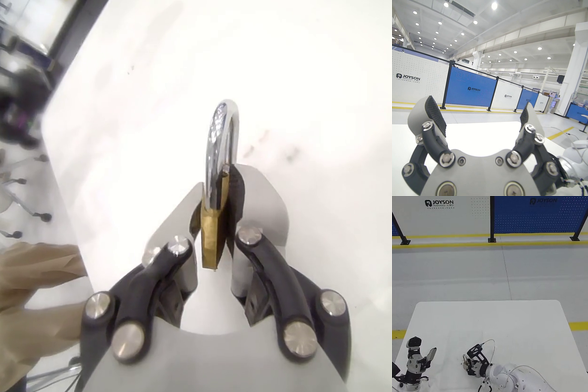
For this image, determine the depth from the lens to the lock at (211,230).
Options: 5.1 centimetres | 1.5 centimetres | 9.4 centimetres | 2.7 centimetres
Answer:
9.4 centimetres
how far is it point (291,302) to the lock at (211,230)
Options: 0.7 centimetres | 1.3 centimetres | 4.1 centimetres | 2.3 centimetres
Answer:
4.1 centimetres
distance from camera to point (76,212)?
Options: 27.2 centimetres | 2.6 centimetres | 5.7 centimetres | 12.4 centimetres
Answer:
27.2 centimetres
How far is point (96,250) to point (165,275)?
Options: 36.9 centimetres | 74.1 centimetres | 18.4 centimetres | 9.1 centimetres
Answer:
18.4 centimetres
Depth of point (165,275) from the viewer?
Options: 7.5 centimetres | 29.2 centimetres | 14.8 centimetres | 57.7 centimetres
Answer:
7.5 centimetres
